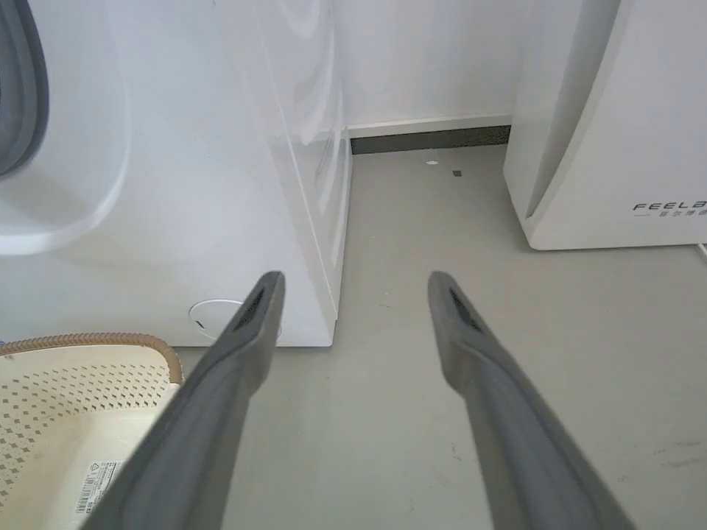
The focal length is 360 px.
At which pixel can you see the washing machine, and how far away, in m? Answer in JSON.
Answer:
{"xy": [174, 185], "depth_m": 0.292}

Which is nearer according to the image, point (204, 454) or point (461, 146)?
point (204, 454)

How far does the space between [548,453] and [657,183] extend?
21.70 inches

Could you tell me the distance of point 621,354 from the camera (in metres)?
0.468

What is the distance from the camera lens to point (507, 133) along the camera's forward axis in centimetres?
79.4

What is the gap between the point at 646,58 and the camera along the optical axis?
34.1cm

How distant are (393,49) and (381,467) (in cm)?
69.8

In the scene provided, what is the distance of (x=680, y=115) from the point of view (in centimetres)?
38.3

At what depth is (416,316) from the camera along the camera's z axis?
544mm

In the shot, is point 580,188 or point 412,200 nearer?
point 580,188

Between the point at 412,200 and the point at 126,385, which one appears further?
the point at 412,200

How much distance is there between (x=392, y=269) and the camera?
0.610 metres

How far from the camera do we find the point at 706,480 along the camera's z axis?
36.2 cm

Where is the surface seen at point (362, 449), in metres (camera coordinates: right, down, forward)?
(0.011, 0.218, 0.428)

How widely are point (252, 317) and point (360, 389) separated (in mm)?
414

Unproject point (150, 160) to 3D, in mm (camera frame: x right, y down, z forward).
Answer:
(-157, -81, 275)

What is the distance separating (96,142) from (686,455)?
2.159 feet

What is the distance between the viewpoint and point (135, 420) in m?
0.478
